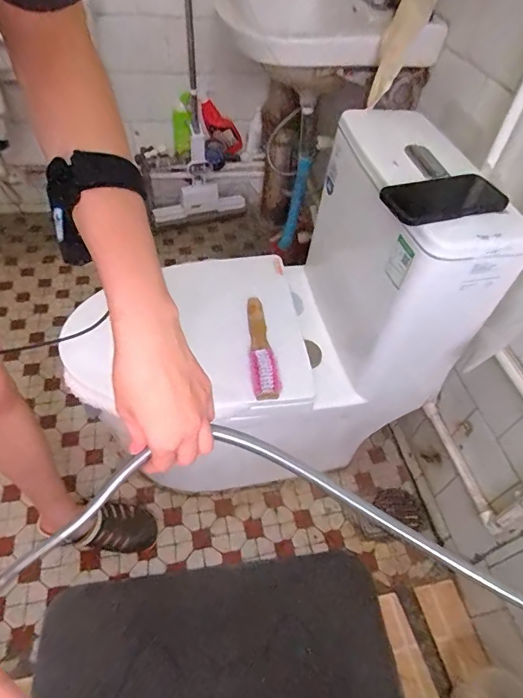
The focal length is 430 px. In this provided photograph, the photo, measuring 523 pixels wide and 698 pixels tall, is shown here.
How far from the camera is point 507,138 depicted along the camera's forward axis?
26.07 inches

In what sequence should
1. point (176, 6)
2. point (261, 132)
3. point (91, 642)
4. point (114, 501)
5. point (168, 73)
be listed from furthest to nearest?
point (261, 132) → point (168, 73) → point (176, 6) → point (114, 501) → point (91, 642)

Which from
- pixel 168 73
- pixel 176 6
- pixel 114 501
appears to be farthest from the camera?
pixel 168 73

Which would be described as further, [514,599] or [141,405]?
[514,599]

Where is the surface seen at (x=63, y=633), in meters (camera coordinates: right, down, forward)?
(-0.393, 0.565, 0.845)

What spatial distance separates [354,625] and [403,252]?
2.541ft

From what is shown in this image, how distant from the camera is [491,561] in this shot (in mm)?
847

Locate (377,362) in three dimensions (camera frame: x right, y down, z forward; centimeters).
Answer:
(27.5, 3.2, 101.1)

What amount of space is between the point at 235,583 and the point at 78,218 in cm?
86.5

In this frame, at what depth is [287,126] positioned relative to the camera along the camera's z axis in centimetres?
135.5

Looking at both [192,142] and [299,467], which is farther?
[192,142]

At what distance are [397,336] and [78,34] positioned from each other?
31.31 inches

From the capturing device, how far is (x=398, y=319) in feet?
3.01

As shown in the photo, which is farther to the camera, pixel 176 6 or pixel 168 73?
pixel 168 73

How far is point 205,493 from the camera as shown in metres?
1.04

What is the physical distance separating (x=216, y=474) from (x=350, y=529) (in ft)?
1.14

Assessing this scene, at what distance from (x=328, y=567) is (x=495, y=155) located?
0.88 m

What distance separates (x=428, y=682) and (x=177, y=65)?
170.4 cm

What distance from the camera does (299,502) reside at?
3.389 ft

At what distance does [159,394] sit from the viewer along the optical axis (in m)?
0.32

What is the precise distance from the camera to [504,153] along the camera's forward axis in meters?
0.69

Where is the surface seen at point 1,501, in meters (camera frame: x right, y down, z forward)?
(-0.604, 0.353, 0.987)

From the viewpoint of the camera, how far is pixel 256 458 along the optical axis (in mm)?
1068
